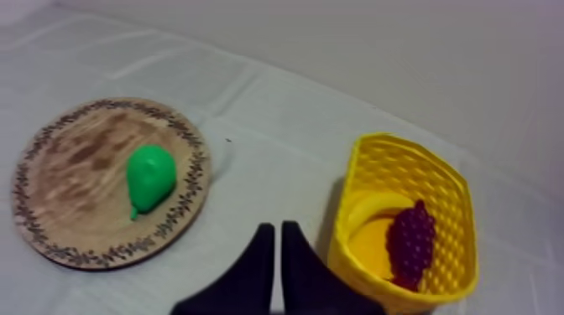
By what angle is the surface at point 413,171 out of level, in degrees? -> 84
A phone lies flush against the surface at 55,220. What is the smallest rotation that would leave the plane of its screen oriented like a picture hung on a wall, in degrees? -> 81
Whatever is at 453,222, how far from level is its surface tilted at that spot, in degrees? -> 75
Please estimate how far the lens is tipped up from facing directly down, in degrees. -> 44
